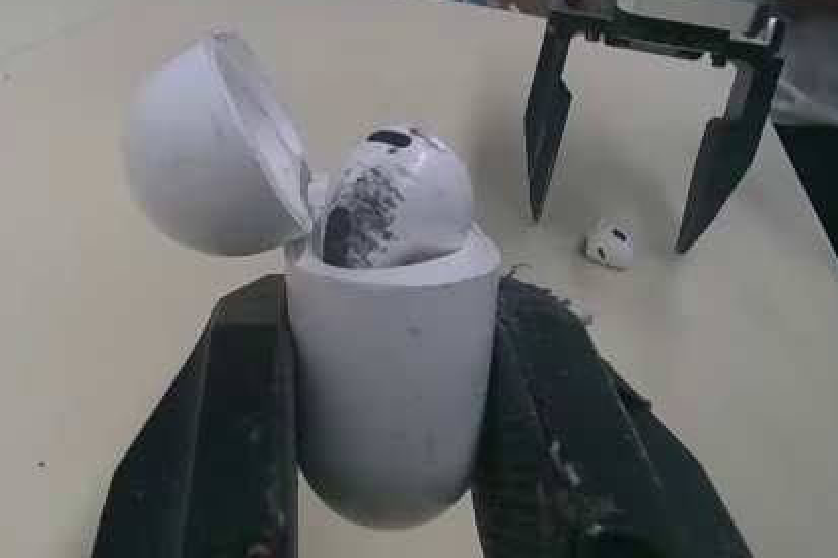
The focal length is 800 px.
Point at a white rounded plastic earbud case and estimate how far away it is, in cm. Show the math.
Position in the image: (392, 323)
Opposite edges: (211, 38), (472, 466)
Span in pixels = sqrt((472 - 211)**2 + (466 - 38)**2) = 501 px
Real span ~ 4.7 cm
Depth = focal length * real span / span in pixels = 800 * 4.7 / 501 = 7.5 cm
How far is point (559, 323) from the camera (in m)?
0.07
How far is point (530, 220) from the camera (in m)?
0.30
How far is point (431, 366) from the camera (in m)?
0.07
